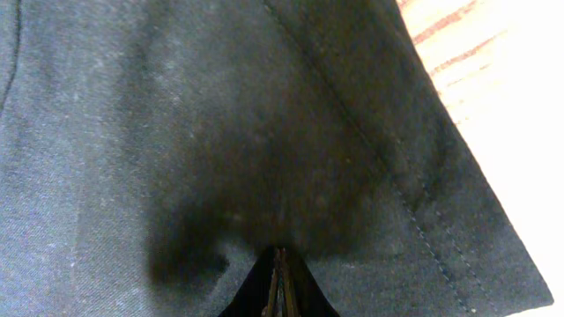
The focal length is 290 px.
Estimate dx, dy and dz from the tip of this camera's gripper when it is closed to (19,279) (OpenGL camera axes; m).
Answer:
(-0.093, -0.009, -0.007)

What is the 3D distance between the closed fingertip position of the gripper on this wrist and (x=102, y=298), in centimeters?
6.5

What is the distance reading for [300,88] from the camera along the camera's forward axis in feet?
0.251

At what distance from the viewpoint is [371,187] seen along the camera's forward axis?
0.272 feet

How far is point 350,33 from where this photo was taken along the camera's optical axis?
71mm

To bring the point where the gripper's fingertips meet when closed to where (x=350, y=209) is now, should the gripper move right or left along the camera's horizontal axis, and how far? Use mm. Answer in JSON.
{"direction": "right", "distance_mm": 21}

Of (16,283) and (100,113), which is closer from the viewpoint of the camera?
(100,113)

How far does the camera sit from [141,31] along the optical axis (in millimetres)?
74

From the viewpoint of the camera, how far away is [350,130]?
7.9cm

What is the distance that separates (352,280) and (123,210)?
0.077m

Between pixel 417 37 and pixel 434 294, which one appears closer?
pixel 417 37

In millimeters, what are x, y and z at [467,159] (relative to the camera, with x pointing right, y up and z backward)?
(53, -1, -79)

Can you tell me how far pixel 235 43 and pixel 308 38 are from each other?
0.019 metres

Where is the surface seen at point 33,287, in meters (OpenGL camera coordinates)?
(-0.089, -0.047, -0.102)

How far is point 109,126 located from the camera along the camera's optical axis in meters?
0.083

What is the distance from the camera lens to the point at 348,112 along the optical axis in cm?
7.8

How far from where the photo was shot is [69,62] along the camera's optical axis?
0.078 m

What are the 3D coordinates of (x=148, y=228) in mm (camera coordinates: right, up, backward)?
(-42, -23, -92)

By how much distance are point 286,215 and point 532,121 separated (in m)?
0.071

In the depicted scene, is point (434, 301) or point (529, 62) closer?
point (529, 62)

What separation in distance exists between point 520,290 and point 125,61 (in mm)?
136

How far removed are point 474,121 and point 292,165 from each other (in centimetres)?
5.0

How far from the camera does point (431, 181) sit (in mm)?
81
